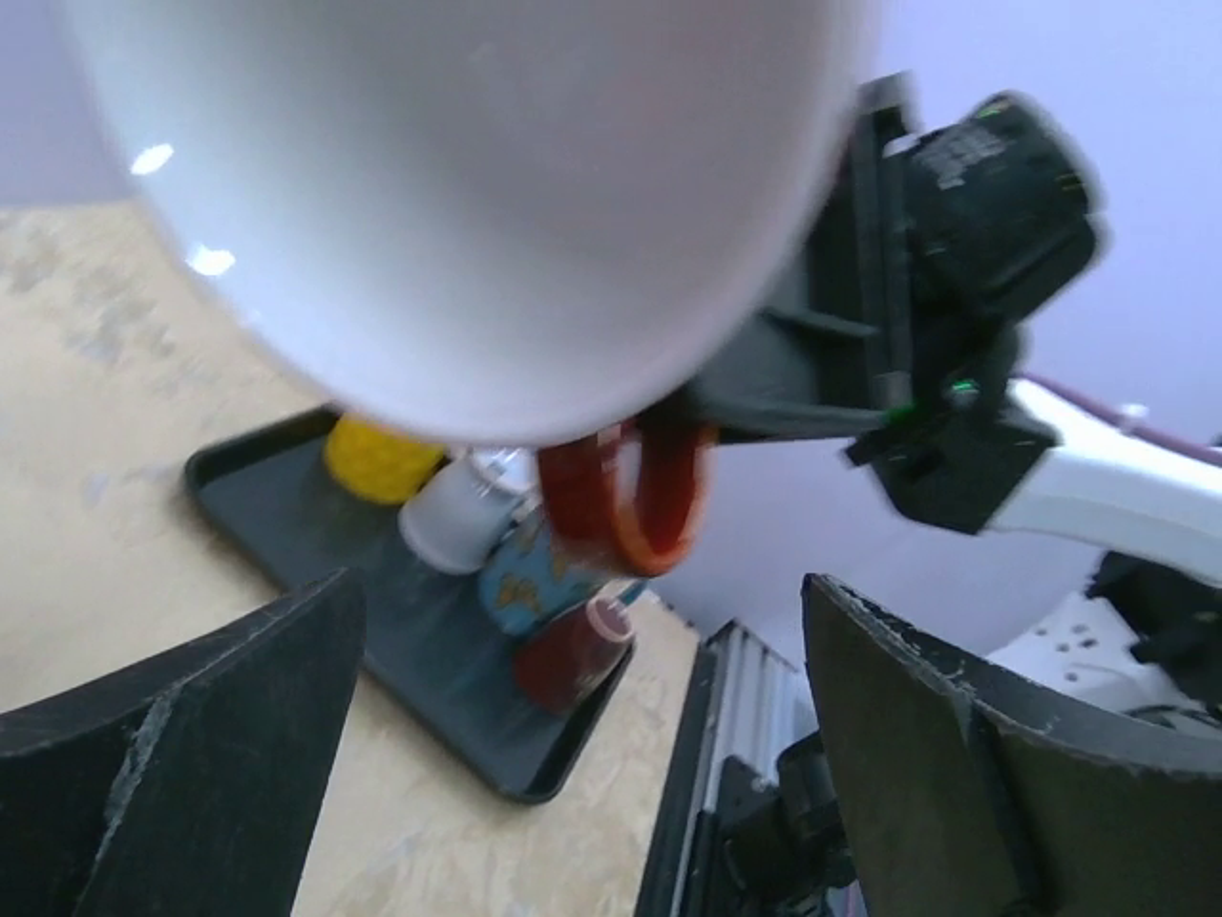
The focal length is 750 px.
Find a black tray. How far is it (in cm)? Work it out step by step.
Pixel: (260, 486)
Opposite edges: (219, 443), (584, 739)
Apparent size = sqrt((584 - 219)^2 + (739 - 443)^2) = 470 px
Physical size: about 34.4 cm
Depth = focal length * physical size / apparent size = 750 * 34.4 / 470 = 54.9 cm
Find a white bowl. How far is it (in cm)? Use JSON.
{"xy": [493, 218], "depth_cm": 14.7}
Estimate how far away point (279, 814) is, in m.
0.11
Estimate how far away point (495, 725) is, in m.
0.54
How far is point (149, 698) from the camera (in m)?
0.08
